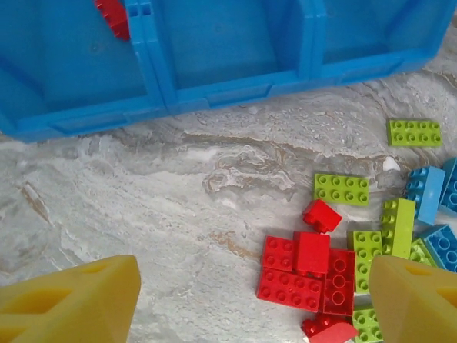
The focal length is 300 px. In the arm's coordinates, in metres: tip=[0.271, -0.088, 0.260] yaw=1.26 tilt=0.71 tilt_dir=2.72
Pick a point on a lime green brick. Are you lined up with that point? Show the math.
Lime green brick: at (365, 243)
Where the gripper would land if lowered straight down: (235, 248)
Error right in the image: about 0.140 m
Error up in the image: about 0.005 m
Image right, in the arm's axes = (cos(yaw), sin(yaw)) = (cos(1.26), sin(1.26)) = (0.306, 0.952)
Image up, in the arm's axes = (-sin(yaw), cos(yaw)) = (-0.952, 0.306)
Move = error right * image right + error up * image up = 0.140 * (0.306, 0.952) + 0.005 * (-0.952, 0.306) = (0.038, 0.135) m
Goal = tip + move = (0.271, -0.088) + (0.038, 0.135) = (0.309, 0.047) m
Distance to move = sqrt(0.038^2 + 0.135^2) = 0.140 m
Lined up (within 0.02 m)? 0.140 >= 0.02, so no
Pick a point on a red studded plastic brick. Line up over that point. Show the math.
Red studded plastic brick: at (279, 287)
Where the gripper would land if lowered straight down: (235, 248)
Error right in the image: about 0.046 m
Error up in the image: about -0.038 m
Image right, in the arm's axes = (cos(yaw), sin(yaw)) = (cos(1.26), sin(1.26)) = (0.306, 0.952)
Image up, in the arm's axes = (-sin(yaw), cos(yaw)) = (-0.952, 0.306)
Move = error right * image right + error up * image up = 0.046 * (0.306, 0.952) + (-0.038) * (-0.952, 0.306) = (0.050, 0.032) m
Goal = tip + move = (0.271, -0.088) + (0.050, 0.032) = (0.321, -0.056) m
Distance to move = sqrt(0.050^2 + 0.032^2) = 0.059 m
Lined up before the move (within 0.02 m)? 0.059 >= 0.02, so no
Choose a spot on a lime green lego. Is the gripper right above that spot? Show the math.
Lime green lego: at (405, 133)
Where the gripper would land if lowered straight down: (235, 248)
Error right in the image: about 0.208 m
Error up in the image: about 0.134 m
Image right, in the arm's axes = (cos(yaw), sin(yaw)) = (cos(1.26), sin(1.26)) = (0.306, 0.952)
Image up, in the arm's axes = (-sin(yaw), cos(yaw)) = (-0.952, 0.306)
Move = error right * image right + error up * image up = 0.208 * (0.306, 0.952) + 0.134 * (-0.952, 0.306) = (-0.064, 0.239) m
Goal = tip + move = (0.271, -0.088) + (-0.064, 0.239) = (0.207, 0.151) m
Distance to move = sqrt((-0.064)^2 + 0.239^2) = 0.247 m
Lined up (within 0.02 m)? 0.247 >= 0.02, so no
